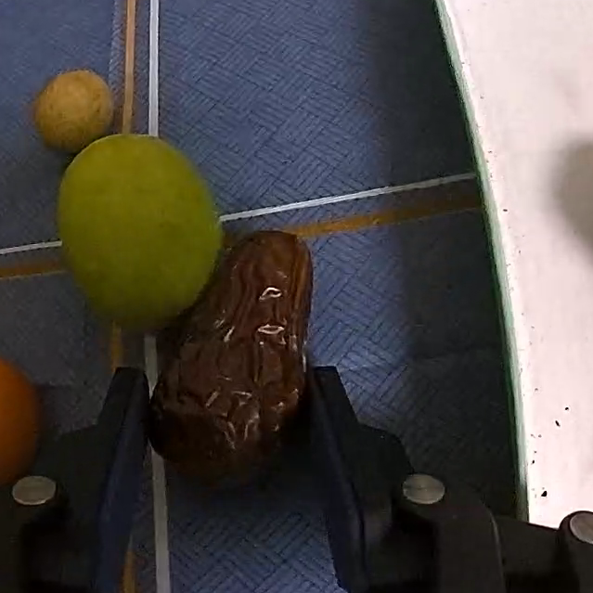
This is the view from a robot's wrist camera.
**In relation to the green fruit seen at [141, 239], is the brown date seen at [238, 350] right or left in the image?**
right

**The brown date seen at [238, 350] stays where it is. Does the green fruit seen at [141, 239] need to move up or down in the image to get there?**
down

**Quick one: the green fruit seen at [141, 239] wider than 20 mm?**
yep

